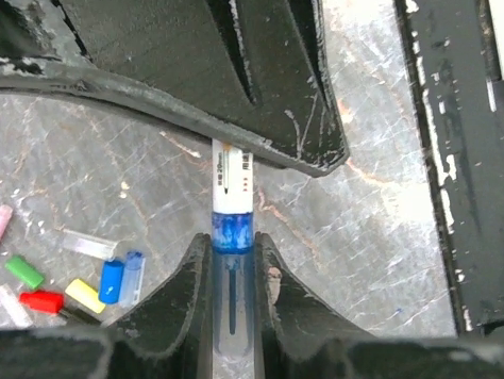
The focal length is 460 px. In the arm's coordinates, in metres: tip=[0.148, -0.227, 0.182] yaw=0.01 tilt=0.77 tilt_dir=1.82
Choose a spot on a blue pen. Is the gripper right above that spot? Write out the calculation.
Blue pen: pixel (232, 161)
Where the gripper would land: (294, 176)
Gap right in the picture ≈ 0.005 m (measured parallel to the ground, though from here the point appears left of the landing spot)
Gap up in the picture ≈ 0.028 m
Picture right, in the arm's axes = (cos(yaw), sin(yaw)) = (cos(0.01), sin(0.01)) = (1.000, 0.010)
Picture up, in the arm's axes = (-sin(yaw), cos(yaw)) = (-0.010, 1.000)
Move = gap right × picture right + gap up × picture up = 0.005 × (1.000, 0.010) + 0.028 × (-0.010, 1.000) = (0.005, 0.028) m
Goal = tip + move = (0.148, -0.227) + (0.005, 0.028) = (0.153, -0.199) m
Distance to move = √(0.005² + 0.028²) = 0.028 m
Lined up (within 0.02 m)? 0.028 ≥ 0.02, so no
